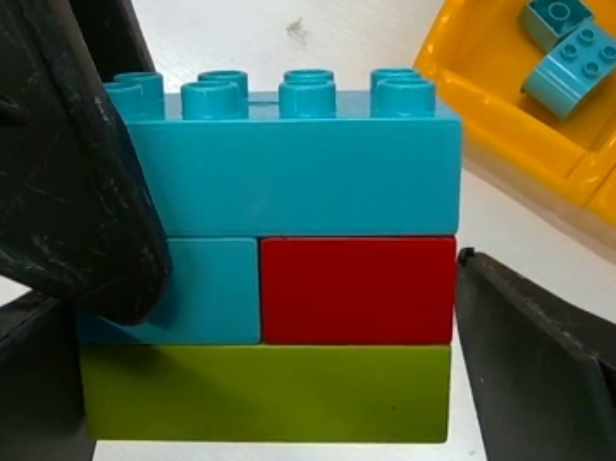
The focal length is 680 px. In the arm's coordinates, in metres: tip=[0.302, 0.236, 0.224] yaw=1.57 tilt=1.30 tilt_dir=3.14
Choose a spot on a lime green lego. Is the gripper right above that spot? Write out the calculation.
Lime green lego: pixel (148, 393)
Spot straight below the gripper: (286, 265)
Error right in the picture ≈ -0.025 m
Error up in the picture ≈ -0.030 m
Picture right, in the arm's axes = (cos(yaw), sin(yaw)) = (cos(1.57), sin(1.57)) = (0.001, 1.000)
Picture up, in the arm's axes = (-sin(yaw), cos(yaw)) = (-1.000, 0.001)
Move = error right × picture right + error up × picture up = -0.025 × (0.001, 1.000) + (-0.030) × (-1.000, 0.001) = (0.030, -0.025) m
Target = tip + move = (0.302, 0.236) + (0.030, -0.025) = (0.332, 0.211) m
Distance to move = √(0.030² + (-0.025)²) = 0.039 m
Lined up (within 0.02 m)? 0.039 ≥ 0.02, so no
